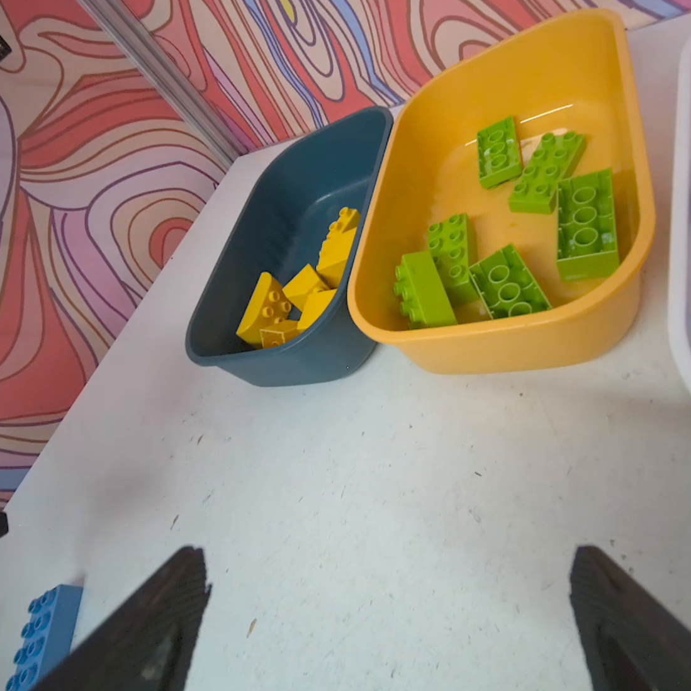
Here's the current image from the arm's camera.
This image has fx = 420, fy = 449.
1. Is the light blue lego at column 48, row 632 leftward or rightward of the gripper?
The light blue lego at column 48, row 632? left.
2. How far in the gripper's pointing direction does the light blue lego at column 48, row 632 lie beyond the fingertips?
The light blue lego at column 48, row 632: 130 mm.
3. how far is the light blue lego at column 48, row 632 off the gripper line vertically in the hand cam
Move 249 mm down.
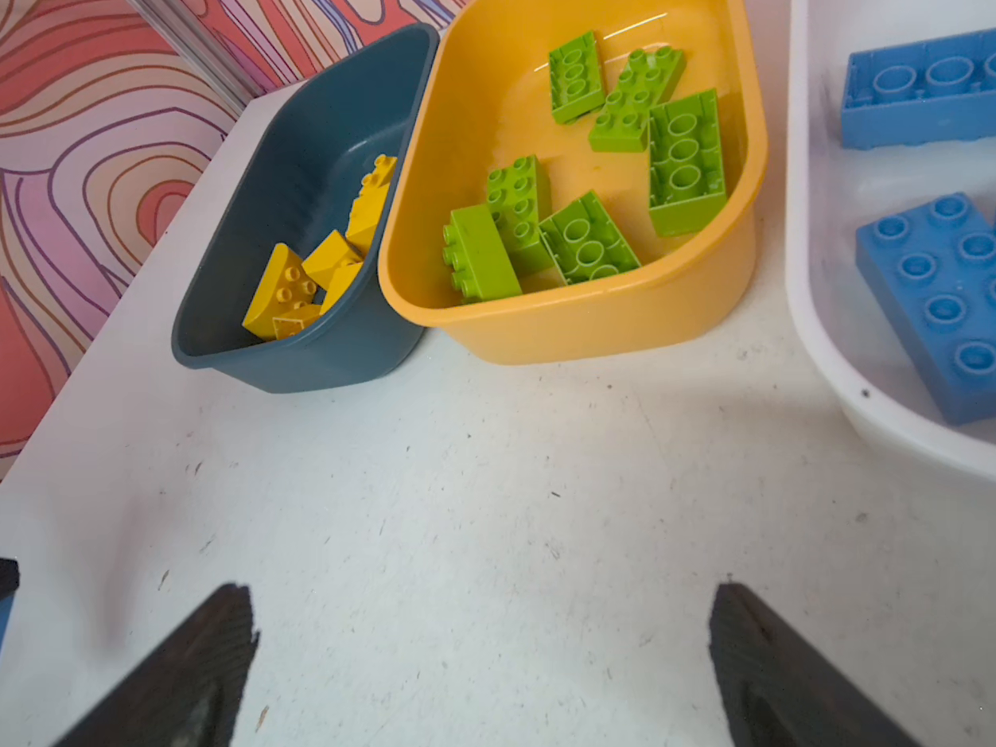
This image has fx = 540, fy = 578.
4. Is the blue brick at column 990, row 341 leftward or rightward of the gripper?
The blue brick at column 990, row 341? right.
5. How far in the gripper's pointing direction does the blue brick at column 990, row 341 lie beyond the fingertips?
The blue brick at column 990, row 341: 70 mm.
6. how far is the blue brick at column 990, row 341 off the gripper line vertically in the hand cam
Move 11 mm up.
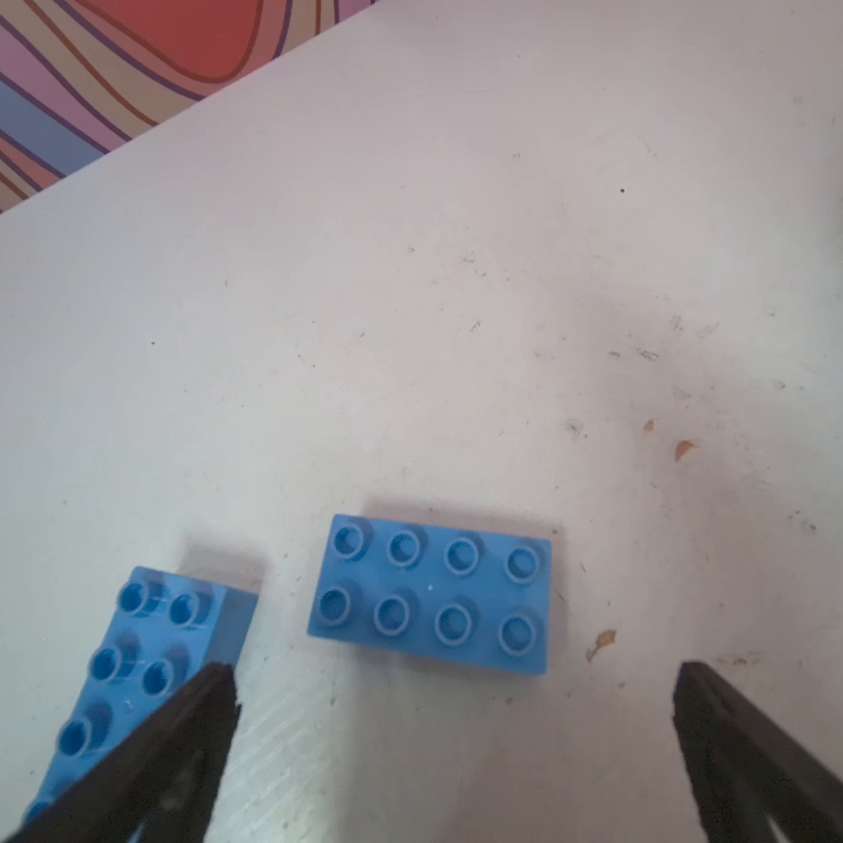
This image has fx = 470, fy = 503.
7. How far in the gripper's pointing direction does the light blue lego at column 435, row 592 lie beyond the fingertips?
The light blue lego at column 435, row 592: 32 mm.
